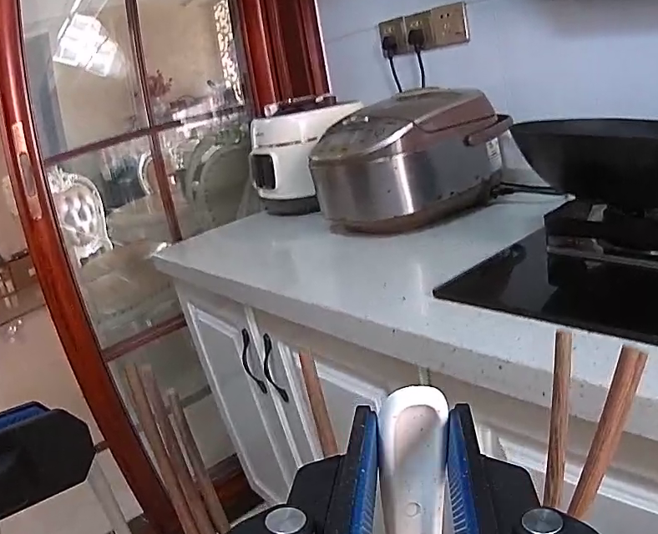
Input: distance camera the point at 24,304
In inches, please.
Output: Approximately 172.6 in
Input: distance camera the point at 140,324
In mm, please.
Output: Approximately 1276 mm
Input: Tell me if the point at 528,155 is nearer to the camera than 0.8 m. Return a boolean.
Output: True
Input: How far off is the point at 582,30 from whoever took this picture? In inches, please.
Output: Approximately 30.5 in
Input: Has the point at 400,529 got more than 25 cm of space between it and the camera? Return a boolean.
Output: False
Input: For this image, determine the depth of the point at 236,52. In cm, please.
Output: Approximately 134.3 cm
